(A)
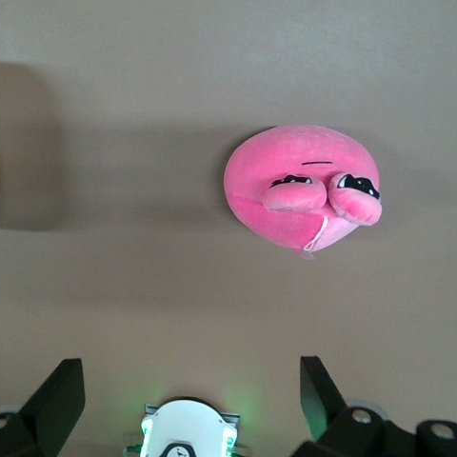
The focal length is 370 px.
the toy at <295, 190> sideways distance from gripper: right: 8.6 cm
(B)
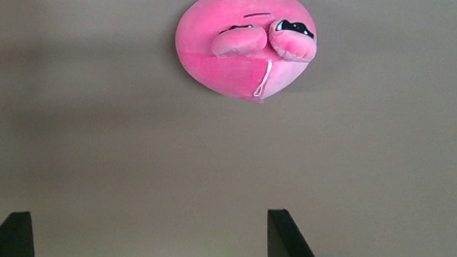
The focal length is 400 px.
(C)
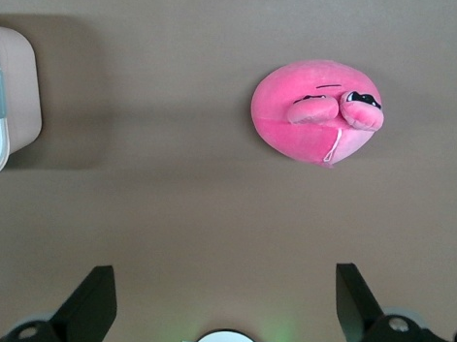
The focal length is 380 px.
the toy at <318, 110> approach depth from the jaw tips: 28.2 cm
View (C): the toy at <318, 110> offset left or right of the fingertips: right: 9.3 cm
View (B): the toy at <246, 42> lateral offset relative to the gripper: right: 8.8 cm
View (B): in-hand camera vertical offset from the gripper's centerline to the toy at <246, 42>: up: 6.1 cm
